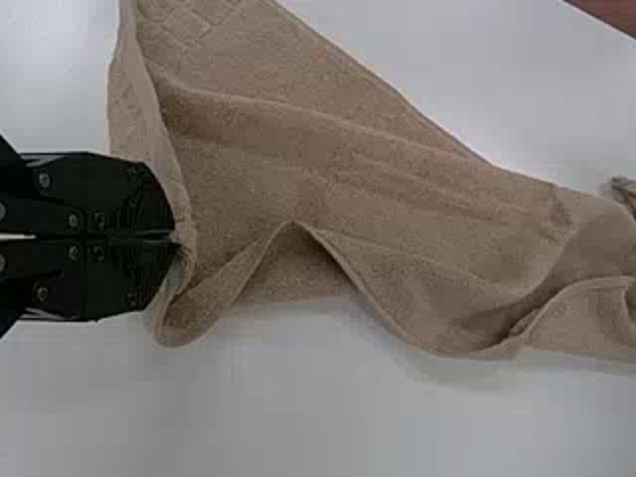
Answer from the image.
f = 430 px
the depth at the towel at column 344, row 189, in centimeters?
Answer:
32.3 centimeters
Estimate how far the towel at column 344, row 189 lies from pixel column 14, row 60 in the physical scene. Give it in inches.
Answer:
9.2 inches
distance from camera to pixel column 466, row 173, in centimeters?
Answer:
34.9 centimeters
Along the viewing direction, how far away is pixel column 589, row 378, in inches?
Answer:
13.9 inches
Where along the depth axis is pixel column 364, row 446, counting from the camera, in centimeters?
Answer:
27.2 centimeters
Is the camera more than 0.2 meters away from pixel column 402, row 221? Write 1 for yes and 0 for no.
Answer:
1
